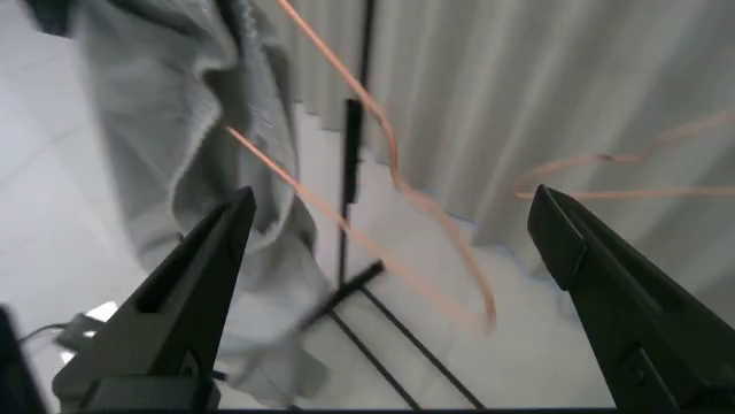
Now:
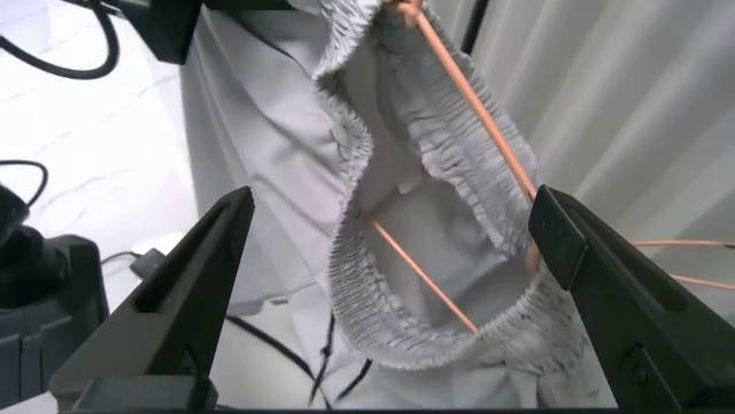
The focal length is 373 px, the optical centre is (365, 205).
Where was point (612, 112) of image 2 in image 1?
[510, 97]
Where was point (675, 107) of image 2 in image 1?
[558, 84]
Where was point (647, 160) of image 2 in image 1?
[546, 134]
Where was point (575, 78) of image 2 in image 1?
[474, 73]
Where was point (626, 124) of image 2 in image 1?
[523, 106]
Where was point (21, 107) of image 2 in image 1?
out of view
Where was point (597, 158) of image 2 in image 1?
[507, 140]
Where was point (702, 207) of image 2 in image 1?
[597, 165]
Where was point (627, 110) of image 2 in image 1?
[521, 94]
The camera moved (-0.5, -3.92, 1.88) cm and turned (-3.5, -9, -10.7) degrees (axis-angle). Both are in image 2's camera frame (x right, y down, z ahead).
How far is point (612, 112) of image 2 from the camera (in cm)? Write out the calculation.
In image 1: (510, 97)
Lens distortion: small
Corrected for the turn = (510, 97) rotated by (3.5, 9, 10.7) degrees = (608, 100)
Parallax in y = 100 - 112 = -12 px
Pixels from centre = 100 - 205 = -105 px
Depth = (focal length * move down - pixels from centre * move ahead) / parallax = (373 * (-3.92) - (-105) * 1.88) / (-12) = (-1462.16 - (-197.4)) / (-12) = -1264.76 / (-12) = 105.4 cm
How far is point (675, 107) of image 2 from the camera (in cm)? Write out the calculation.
In image 1: (558, 84)
Lens distortion: small
Corrected for the turn = (558, 84) rotated by (3.5, 9, 10.7) degrees = (669, 93)
Parallax in y = 93 - 107 = -14 px
Pixels from centre = 93 - 205 = -112 px
Depth = (focal length * move down - pixels from centre * move ahead) / parallax = (373 * (-3.92) - (-112) * 1.88) / (-14) = (-1462.16 - (-210.56)) / (-14) = -1251.6 / (-14) = 89.4 cm
